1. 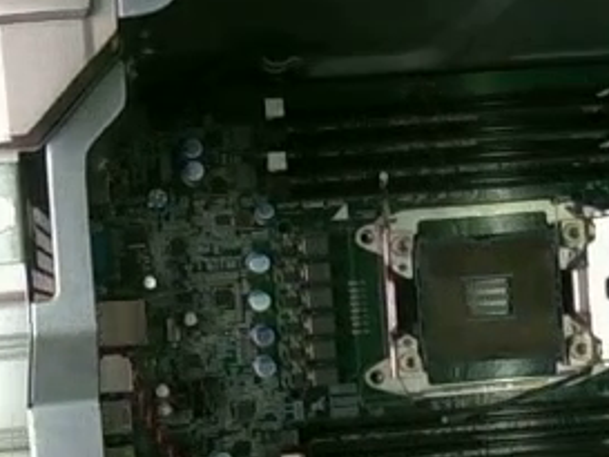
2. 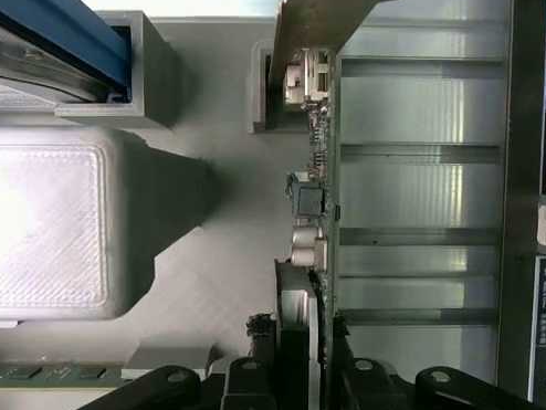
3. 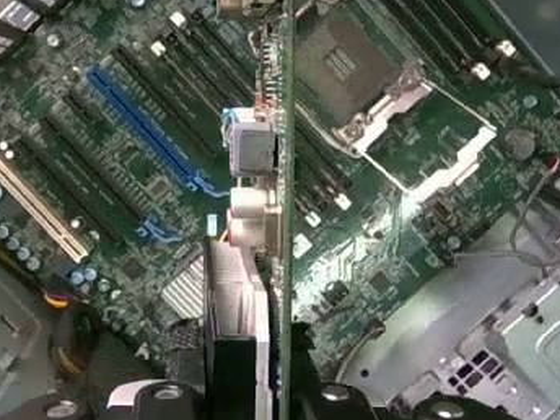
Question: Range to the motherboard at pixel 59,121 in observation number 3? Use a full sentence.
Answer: The estimated depth of the motherboard at pixel 59,121 in observation number 3 from the camera is 15.0 in.

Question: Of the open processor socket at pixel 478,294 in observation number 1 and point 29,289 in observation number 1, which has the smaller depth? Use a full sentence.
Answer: Comparing the open processor socket at pixel 478,294 in observation number 1 and point 29,289 in observation number 1, the smaller distance from the camera belongs to point 29,289 in observation number 1.

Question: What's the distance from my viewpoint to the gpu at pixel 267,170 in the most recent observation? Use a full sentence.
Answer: From the lens, the gpu at pixel 267,170 in the most recent observation is about 5.4 in away.

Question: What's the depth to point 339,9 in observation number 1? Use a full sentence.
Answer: The camera is separated from point 339,9 in observation number 1 by 10.8 in.

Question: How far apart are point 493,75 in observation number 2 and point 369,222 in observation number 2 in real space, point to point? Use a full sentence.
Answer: distance from point 493,75 in observation number 2 to point 369,222 in observation number 2 is roughly 3.5 in

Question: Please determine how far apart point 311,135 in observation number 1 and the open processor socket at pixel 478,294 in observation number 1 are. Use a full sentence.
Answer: The straight-line distance between point 311,135 in observation number 1 and the open processor socket at pixel 478,294 in observation number 1 is 3.7 in.

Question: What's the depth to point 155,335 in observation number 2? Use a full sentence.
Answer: In camera coordinates, point 155,335 in observation number 2 has a depth of 8.1 in.

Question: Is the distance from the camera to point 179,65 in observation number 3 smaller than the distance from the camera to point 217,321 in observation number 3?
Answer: no

